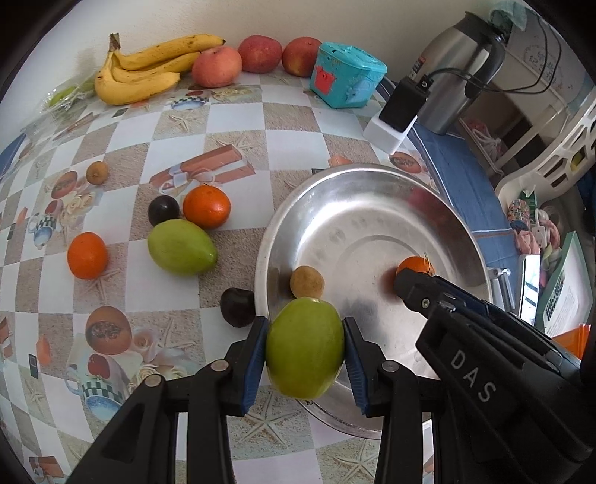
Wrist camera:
For the green fruit, the width is 3.7 cm.
The straight-line distance between the green fruit at (304, 346) and the wide steel plate at (458, 220) is 21.4 cm.
Comparing the wide steel plate with the green fruit, the nearer to the camera is the green fruit.
